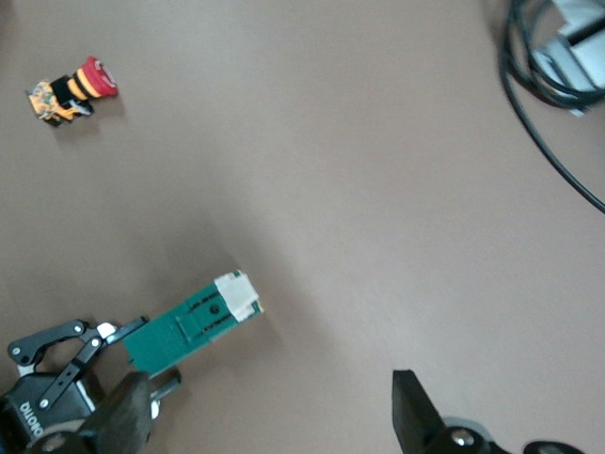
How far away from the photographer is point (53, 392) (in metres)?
0.329

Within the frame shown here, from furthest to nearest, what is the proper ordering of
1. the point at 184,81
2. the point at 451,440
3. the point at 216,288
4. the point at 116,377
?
1. the point at 184,81
2. the point at 116,377
3. the point at 216,288
4. the point at 451,440

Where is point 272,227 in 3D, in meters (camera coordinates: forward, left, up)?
(0.398, 0.029, 0.000)

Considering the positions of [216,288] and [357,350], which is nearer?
[216,288]

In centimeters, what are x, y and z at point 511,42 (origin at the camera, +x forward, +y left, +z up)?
(41.3, -20.8, 18.4)

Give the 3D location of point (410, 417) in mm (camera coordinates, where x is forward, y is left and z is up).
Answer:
(123, -32, -57)

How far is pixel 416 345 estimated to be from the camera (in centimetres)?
38.2

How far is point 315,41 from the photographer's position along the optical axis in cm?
42.1

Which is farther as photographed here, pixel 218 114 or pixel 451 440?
pixel 218 114

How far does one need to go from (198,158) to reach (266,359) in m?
0.204

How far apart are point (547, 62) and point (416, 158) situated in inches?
6.42

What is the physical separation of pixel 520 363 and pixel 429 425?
0.321 metres

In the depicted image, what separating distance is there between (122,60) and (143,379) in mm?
382

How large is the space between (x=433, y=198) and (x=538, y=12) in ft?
0.715

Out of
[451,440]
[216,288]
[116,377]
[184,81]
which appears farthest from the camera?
[184,81]

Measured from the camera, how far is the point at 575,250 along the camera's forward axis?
0.391m

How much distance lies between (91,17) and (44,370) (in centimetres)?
35.8

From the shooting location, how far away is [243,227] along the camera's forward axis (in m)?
0.398

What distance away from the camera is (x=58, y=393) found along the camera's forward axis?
32.9 centimetres

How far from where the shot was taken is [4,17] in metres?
0.431

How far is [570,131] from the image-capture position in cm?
40.4

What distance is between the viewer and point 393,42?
420mm
